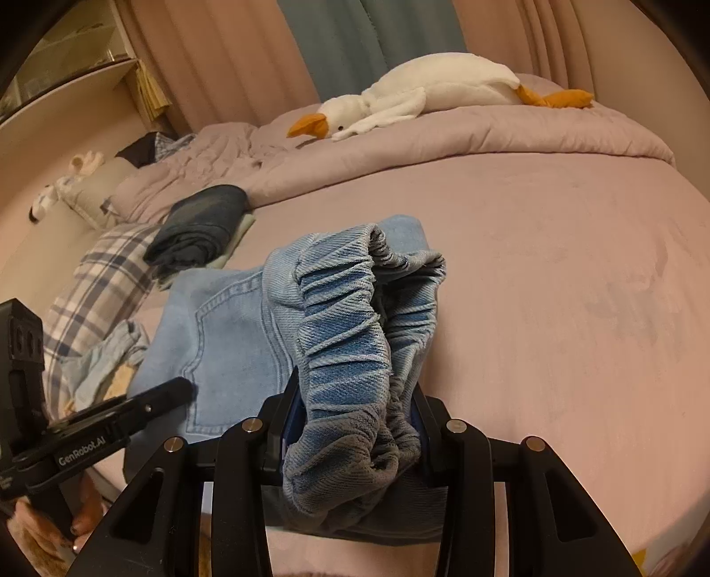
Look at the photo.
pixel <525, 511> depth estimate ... 4.5 cm
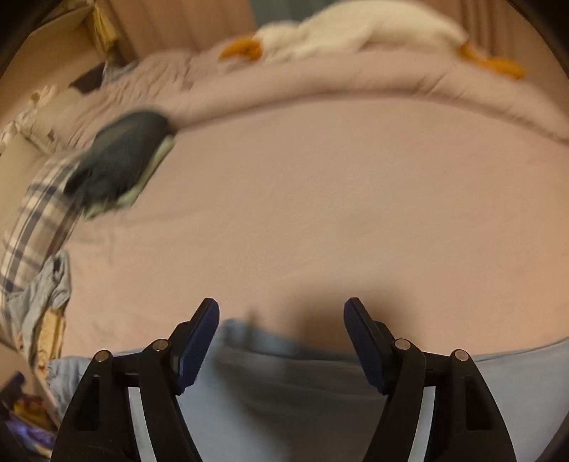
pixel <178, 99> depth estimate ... 37.7 cm
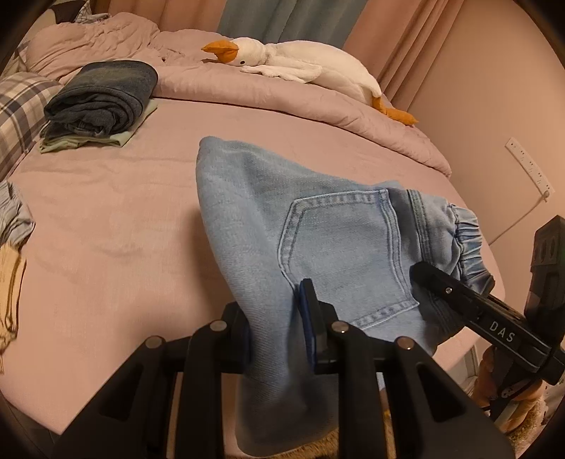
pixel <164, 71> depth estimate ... 36.1 cm
